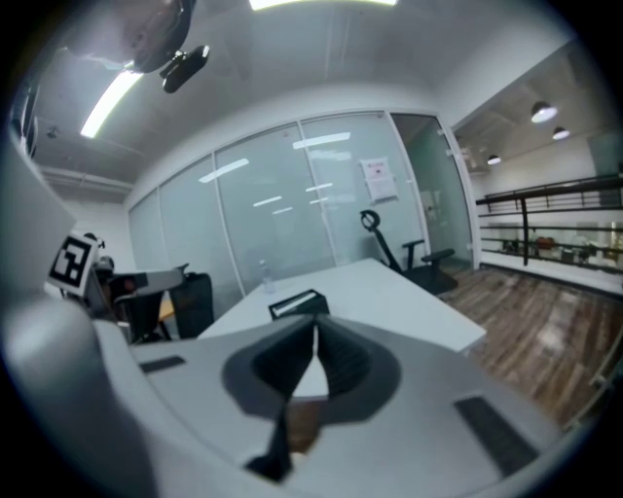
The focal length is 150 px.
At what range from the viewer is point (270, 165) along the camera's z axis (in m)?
1.435

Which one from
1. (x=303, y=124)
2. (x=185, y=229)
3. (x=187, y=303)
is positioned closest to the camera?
(x=187, y=303)

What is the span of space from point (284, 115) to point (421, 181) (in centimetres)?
191.3

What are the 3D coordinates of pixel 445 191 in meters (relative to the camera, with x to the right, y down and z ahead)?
(1.796, -0.754, 1.564)

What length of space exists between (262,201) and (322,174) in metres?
0.695

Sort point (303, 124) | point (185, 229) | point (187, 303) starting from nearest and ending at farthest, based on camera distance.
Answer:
point (187, 303)
point (303, 124)
point (185, 229)

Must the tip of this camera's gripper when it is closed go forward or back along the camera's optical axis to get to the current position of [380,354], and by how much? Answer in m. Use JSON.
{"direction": "back", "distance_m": 0.049}

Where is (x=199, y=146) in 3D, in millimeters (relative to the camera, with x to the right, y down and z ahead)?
(-1609, -1370, 1467)

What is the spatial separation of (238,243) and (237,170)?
839 millimetres

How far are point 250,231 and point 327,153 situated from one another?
118.4cm

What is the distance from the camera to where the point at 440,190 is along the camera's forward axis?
1578 mm

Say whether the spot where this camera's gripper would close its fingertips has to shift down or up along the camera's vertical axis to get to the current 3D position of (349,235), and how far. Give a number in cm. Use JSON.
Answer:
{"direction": "up", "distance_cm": 15.1}

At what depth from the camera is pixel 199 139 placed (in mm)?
1459

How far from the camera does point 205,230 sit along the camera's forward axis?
150.5cm

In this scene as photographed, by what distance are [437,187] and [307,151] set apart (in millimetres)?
1775

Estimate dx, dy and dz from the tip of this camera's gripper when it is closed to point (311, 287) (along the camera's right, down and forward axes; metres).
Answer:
(-0.022, 0.209, 0.783)

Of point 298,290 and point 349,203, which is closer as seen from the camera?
point 298,290

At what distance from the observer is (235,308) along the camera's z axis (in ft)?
2.589

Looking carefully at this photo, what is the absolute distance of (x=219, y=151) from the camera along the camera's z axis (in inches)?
56.48

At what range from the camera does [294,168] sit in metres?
1.432

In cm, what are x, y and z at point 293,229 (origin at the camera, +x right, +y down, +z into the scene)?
(-22.7, -16.8, 147.6)

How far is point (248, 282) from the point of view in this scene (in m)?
1.529

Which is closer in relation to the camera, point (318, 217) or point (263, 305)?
point (263, 305)

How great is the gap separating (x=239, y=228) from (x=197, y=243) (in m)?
0.662

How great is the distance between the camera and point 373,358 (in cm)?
5.6

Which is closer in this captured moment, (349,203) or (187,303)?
(187,303)

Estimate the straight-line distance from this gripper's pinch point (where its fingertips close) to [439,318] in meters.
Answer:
0.445
